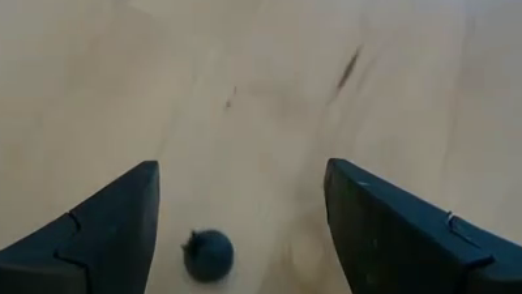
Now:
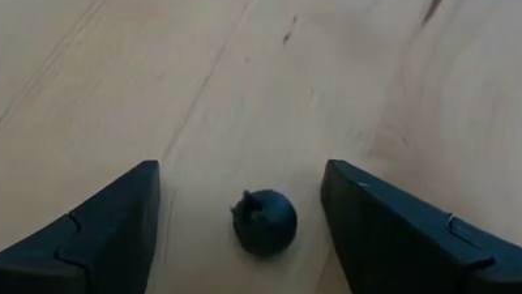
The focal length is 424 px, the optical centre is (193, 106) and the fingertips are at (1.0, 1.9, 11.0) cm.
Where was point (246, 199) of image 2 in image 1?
[194, 237]
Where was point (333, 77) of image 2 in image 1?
[265, 138]
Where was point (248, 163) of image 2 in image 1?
[197, 209]
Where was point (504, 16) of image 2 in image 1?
[399, 84]
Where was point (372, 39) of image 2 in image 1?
[296, 106]
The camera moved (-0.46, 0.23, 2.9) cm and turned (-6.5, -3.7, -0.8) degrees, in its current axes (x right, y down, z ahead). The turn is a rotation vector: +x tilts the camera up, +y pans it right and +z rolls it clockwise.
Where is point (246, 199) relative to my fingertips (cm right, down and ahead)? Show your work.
Match in image 1: (194, 237)
Lens distortion: small
Without the rotation = (194, 237) rotated by (6.5, 3.7, 0.8) degrees = (220, 186)
Shift in x = 220 - 246 = -26 px
Pixels from centre = 220 - 193 = 27 px
Depth = (focal length × move right - pixels from centre × move ahead) / shift = (424 × (-0.46) - 27 × 2.9) / (-26) = (-195.04 - 78.3) / (-26) = -273.34 / (-26) = 10.5 cm
Right of the camera = (x - centre x) × depth / focal length = (246 - 193) × 10.5 / 424 = 1.3 cm
Down from the camera = (y - centre y) × depth / focal length = (199 - 106) × 10.5 / 424 = 2.3 cm
From the fingertips = (right, down, depth) - fingertips = (1.3, 2.3, 10.5) - (1.0, 1.9, 11.0) = (0.3, 0.4, -0.5) cm
Would closing now pinch that exact spot? yes
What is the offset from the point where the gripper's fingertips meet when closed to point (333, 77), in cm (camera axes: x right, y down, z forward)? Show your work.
Match in image 1: (265, 138)
Lens distortion: small
Without the rotation = (265, 138) rotated by (6.5, 3.7, 0.8) degrees = (293, 91)
Shift in x = 293 - 333 = -40 px
Pixels from centre = 293 - 193 = 100 px
Depth = (focal length × move right - pixels from centre × move ahead) / shift = (424 × (-0.46) - 100 × 2.9) / (-40) = (-195.04 - 290) / (-40) = -485.04 / (-40) = 12.1 cm
Right of the camera = (x - centre x) × depth / focal length = (333 - 193) × 12.1 / 424 = 4.0 cm
Down from the camera = (y - centre y) × depth / focal length = (77 - 106) × 12.1 / 424 = -0.8 cm
From the fingertips = (right, down, depth) - fingertips = (4.0, -0.8, 12.1) - (1.0, 1.9, 11.0) = (3.0, -2.7, 1.1) cm
Would closing now pinch that exact spot? no
